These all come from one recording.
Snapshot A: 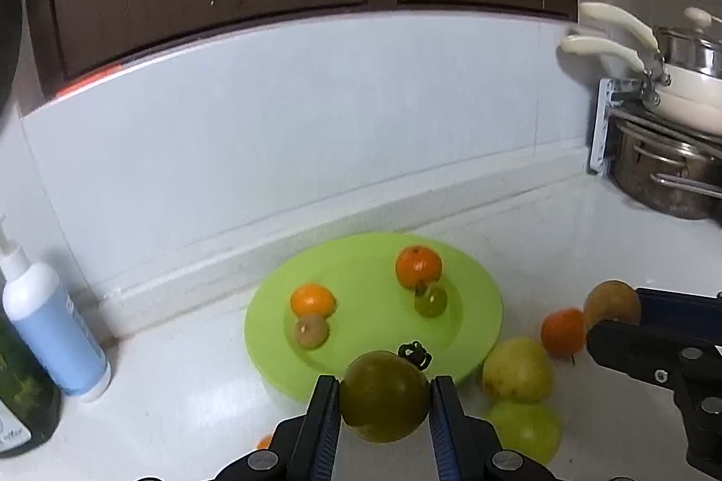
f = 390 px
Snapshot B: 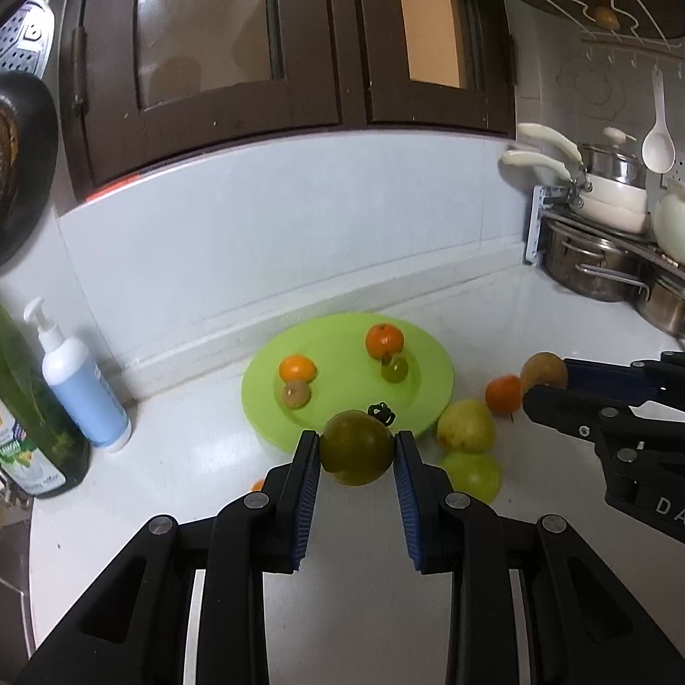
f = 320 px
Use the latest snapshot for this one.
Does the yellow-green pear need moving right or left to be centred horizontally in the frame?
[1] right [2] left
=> [2] left
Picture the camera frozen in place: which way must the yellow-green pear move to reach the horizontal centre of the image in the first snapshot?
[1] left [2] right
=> [1] left
